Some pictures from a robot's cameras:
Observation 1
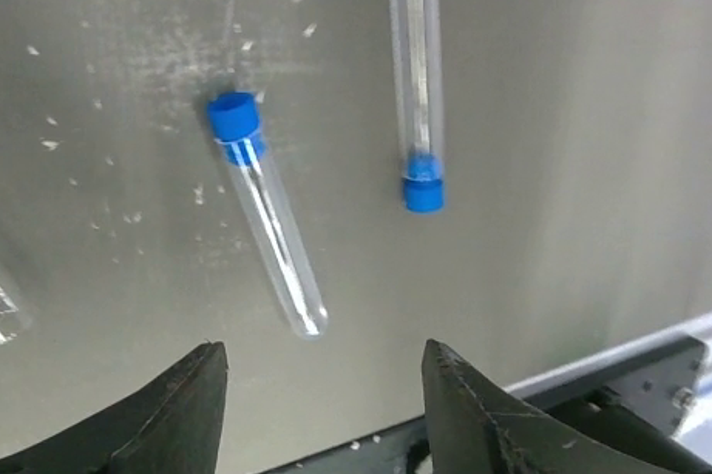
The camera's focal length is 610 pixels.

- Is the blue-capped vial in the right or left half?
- Left
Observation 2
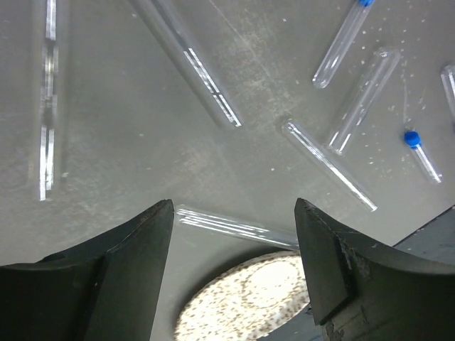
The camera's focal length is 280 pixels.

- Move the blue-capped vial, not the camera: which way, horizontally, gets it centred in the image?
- Left
